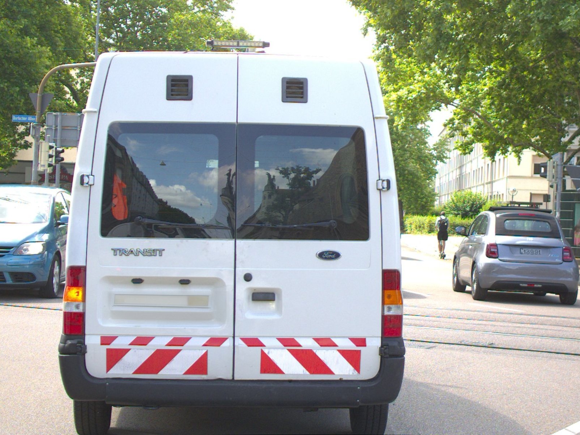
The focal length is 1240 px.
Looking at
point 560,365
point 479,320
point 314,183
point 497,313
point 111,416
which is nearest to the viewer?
point 111,416

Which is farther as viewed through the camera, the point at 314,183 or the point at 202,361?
the point at 314,183

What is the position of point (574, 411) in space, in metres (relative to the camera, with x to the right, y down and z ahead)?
(2.09, 1.42, 9.10)

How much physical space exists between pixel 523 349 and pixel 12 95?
41643mm

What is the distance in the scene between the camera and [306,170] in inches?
368

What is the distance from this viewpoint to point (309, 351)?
6.76m

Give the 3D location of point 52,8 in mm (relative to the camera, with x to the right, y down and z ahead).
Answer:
(-10669, -9325, 55761)

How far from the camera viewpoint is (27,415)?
27.5 ft

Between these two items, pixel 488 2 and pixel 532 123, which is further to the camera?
pixel 532 123

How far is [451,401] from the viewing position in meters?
9.35

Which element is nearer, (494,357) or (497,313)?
(494,357)

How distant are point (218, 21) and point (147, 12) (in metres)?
4.46

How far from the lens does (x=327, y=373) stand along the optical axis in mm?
6759

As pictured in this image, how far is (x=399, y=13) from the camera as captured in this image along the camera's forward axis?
34.0m

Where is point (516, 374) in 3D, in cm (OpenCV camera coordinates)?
(201, 139, 1102)

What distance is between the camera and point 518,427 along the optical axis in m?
8.32

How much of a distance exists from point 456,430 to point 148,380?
2.48 metres

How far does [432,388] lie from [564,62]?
142 feet

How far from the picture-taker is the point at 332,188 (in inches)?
367

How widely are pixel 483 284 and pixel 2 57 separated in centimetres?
3503

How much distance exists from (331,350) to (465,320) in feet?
30.8

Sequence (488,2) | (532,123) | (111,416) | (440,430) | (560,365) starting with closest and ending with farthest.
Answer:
(111,416) < (440,430) < (560,365) < (488,2) < (532,123)

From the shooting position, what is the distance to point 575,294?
64.3 feet
